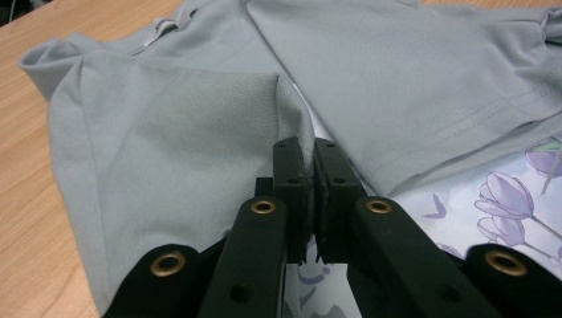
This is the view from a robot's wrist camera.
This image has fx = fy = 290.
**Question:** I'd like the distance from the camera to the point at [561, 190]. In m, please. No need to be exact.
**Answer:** 0.14 m

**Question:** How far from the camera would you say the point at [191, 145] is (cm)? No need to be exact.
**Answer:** 15 cm

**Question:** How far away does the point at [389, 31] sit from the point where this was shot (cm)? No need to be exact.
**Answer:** 20 cm

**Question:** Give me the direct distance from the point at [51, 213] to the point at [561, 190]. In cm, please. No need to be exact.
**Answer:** 26 cm

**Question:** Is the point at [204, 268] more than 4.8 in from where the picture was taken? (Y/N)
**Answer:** N

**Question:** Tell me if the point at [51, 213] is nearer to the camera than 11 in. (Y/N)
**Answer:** Y

